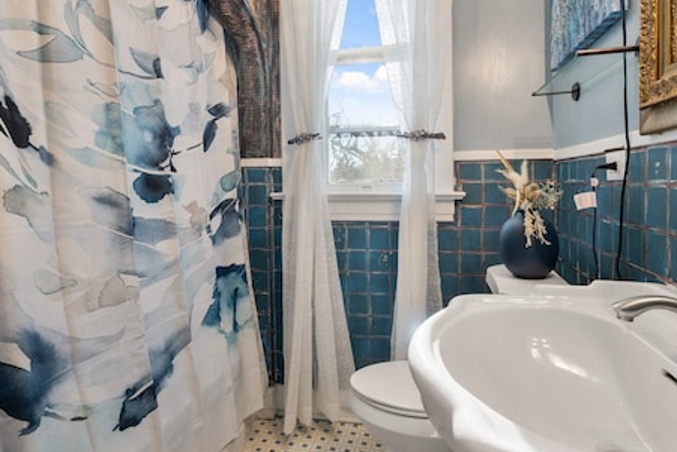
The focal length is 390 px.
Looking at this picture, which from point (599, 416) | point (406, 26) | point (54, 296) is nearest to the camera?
point (599, 416)

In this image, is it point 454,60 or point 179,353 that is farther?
point 454,60

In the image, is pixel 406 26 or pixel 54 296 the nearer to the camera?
pixel 54 296

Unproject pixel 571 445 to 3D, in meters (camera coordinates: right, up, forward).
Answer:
(0.39, -0.36, 0.69)

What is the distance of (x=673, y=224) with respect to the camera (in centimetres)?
84

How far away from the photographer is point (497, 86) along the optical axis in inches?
68.9

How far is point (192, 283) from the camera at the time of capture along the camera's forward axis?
1.48 m

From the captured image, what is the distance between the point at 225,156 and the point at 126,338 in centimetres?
86

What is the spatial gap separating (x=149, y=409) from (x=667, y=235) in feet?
4.59

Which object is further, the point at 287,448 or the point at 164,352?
the point at 287,448

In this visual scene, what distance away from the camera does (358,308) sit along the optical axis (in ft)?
6.39

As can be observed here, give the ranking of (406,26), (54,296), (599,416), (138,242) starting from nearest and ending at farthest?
(599,416)
(54,296)
(138,242)
(406,26)

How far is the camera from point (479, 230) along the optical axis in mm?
1803

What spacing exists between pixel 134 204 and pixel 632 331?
1.28m

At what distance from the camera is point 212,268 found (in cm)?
161

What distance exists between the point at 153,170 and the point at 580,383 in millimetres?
1275

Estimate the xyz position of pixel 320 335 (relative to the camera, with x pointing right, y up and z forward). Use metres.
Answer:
(-0.08, -0.48, 1.82)

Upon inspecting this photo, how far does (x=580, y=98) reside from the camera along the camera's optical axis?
53.7 inches

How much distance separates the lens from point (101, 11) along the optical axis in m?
1.03

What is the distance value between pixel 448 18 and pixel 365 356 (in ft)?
5.24

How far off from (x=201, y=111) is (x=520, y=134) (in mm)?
1379

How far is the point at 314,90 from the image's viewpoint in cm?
172

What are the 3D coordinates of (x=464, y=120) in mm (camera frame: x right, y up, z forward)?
(586, 495, 1792)
